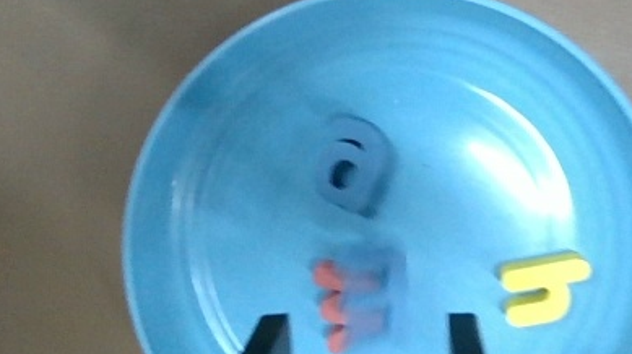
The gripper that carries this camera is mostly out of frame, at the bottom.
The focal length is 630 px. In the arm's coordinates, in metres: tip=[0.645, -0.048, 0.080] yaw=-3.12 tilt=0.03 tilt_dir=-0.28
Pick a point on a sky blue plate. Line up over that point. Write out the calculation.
Sky blue plate: pixel (523, 156)
Where the gripper would land: (386, 249)
Error right in the picture ~ 0.052 m
Error up in the picture ~ 0.035 m
Picture right, in the arm's axes = (cos(yaw), sin(yaw)) = (cos(-3.12), sin(-3.12)) = (-1.000, -0.022)
Picture up, in the arm's axes = (-sin(yaw), cos(yaw)) = (0.022, -1.000)
Move = error right * picture right + error up * picture up = 0.052 * (-1.000, -0.022) + 0.035 * (0.022, -1.000) = (-0.051, -0.036) m
Goal = tip + move = (0.645, -0.048) + (-0.051, -0.036) = (0.594, -0.084) m
Length of the move = sqrt((-0.051)**2 + (-0.036)**2) = 0.062 m
Lined up already (within 0.02 m)? 0.062 >= 0.02, so no
